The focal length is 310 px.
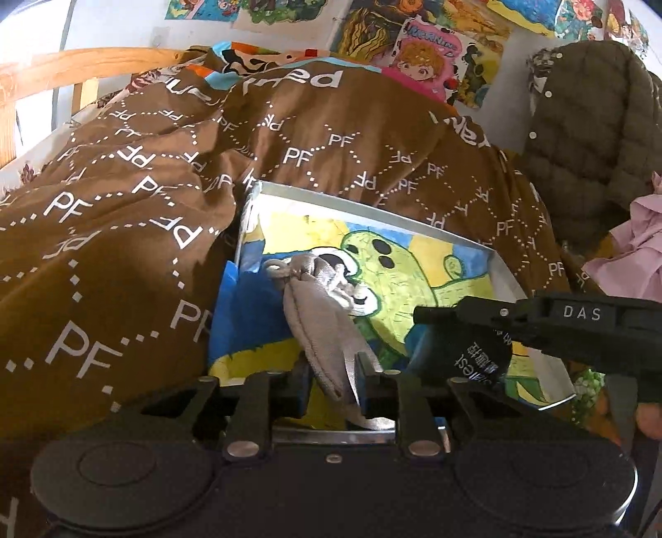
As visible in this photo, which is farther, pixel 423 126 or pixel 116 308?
pixel 423 126

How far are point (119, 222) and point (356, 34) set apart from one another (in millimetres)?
918

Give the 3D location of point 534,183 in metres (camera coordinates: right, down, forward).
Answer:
(0.515, -0.264, 0.650)

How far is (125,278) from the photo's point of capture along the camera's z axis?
14.2 centimetres

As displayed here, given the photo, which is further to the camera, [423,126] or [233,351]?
[423,126]

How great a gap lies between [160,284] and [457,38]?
106.5 centimetres

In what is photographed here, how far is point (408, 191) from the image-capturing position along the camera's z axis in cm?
43.2

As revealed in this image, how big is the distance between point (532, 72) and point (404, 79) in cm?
54.3

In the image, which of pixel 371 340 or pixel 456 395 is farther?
pixel 371 340

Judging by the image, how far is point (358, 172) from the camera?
0.40 m

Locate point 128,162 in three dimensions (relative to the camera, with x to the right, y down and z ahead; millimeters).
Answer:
(-191, -114, 223)

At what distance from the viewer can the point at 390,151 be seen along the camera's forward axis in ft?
1.42

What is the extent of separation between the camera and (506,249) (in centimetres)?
45.0

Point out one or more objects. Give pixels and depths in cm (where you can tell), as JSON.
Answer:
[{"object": "grey cloth pouch", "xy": [318, 327]}, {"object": "shallow tray", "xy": [509, 281], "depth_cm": 39.3}]

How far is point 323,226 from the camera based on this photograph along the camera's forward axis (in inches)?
13.63

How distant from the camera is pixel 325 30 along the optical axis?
0.69 m

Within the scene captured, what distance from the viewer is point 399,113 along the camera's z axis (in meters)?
0.47

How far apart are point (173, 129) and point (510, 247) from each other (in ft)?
1.74
